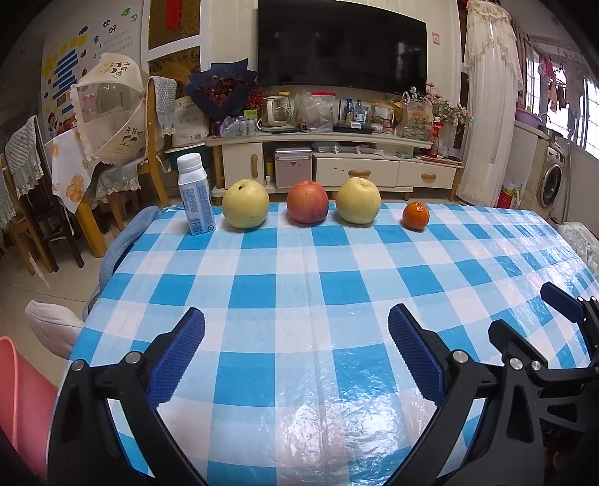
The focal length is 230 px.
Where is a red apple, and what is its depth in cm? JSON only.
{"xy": [307, 202], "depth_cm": 36.6}
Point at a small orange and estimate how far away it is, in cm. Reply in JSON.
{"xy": [416, 216], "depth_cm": 36.7}
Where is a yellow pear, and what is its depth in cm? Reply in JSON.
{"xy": [245, 204], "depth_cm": 35.5}
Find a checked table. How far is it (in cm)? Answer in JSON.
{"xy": [300, 284], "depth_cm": 28.4}
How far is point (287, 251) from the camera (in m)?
0.341
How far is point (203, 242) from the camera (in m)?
0.361
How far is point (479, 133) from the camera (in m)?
1.161
